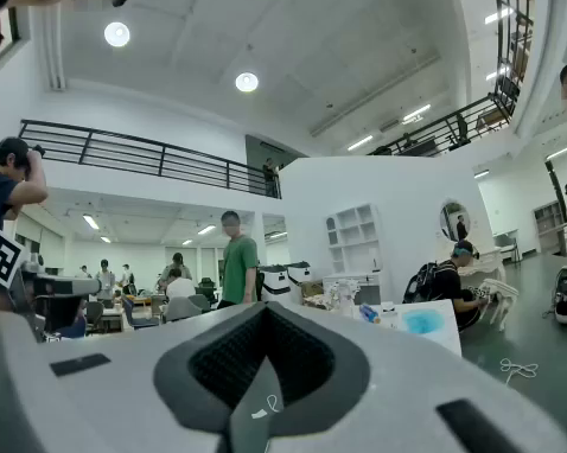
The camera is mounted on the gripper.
How far from the camera would you say the spot at pixel 129,109 is in m? Answer: 2.75 metres
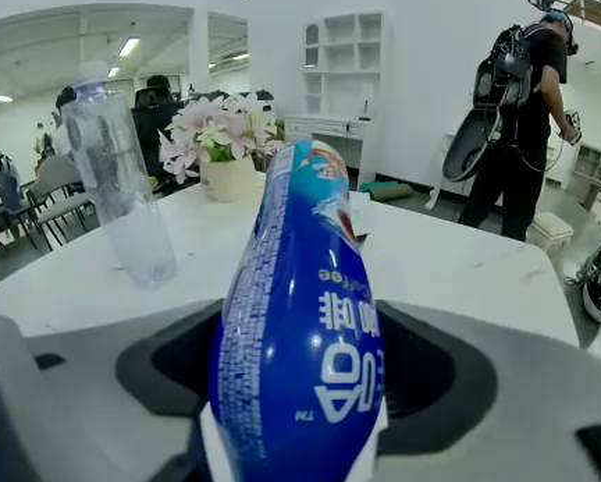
How far from the camera would you say the spot at pixel 184,38 is in m? Answer: 2.80 metres
